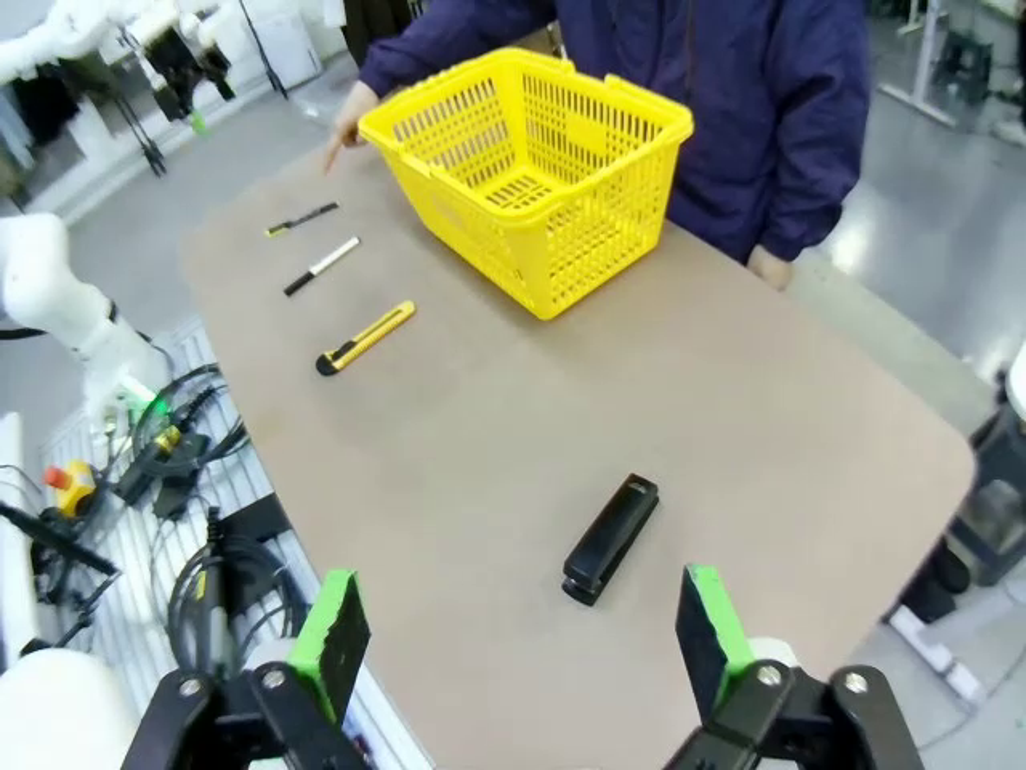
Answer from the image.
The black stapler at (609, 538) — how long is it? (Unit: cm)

about 12.0 cm

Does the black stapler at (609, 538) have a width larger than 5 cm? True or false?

false

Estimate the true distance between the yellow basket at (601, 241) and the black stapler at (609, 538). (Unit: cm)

about 31.8 cm

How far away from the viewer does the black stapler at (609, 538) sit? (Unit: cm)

about 46.9 cm

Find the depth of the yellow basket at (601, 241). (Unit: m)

about 0.608 m

